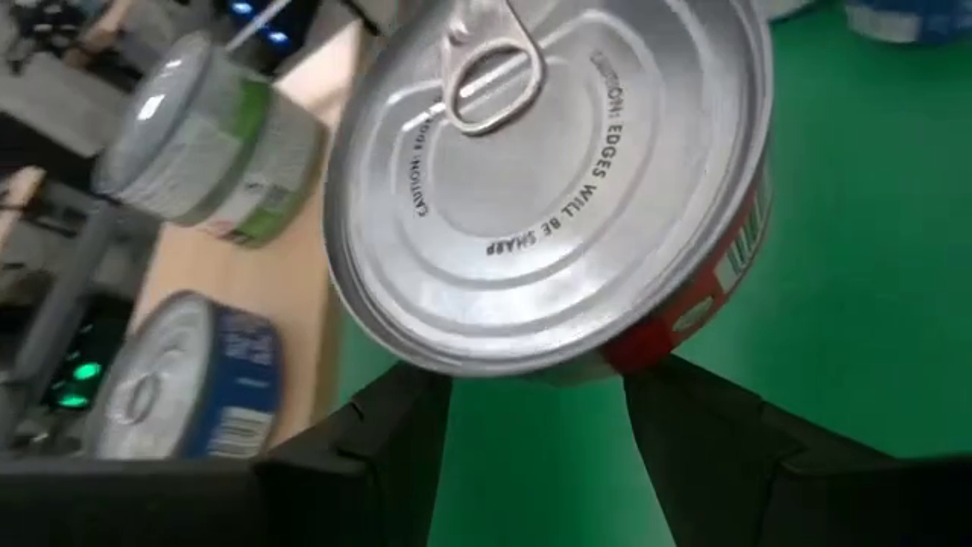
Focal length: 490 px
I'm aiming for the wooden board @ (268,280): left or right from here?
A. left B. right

A.

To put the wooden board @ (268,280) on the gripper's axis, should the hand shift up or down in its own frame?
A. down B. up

A.

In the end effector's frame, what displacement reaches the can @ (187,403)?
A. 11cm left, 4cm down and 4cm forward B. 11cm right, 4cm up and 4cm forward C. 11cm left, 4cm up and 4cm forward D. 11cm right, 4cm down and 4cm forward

A.

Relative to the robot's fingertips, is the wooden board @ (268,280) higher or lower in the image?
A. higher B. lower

A.

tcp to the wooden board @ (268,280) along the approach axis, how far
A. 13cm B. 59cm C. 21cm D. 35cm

A.

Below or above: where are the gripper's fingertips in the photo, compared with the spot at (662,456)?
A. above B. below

A.

